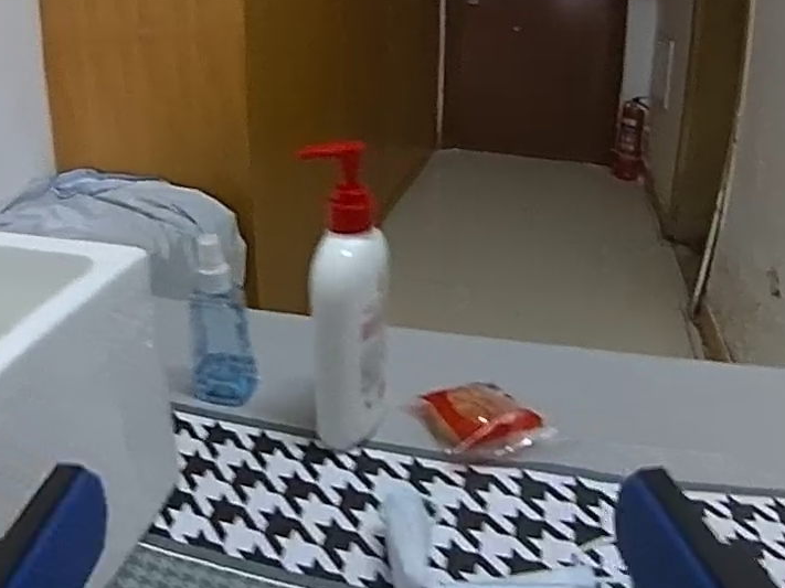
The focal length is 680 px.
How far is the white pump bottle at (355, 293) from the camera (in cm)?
43.0
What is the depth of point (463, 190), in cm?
329.4
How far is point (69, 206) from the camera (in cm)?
152.6
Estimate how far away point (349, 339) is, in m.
0.412
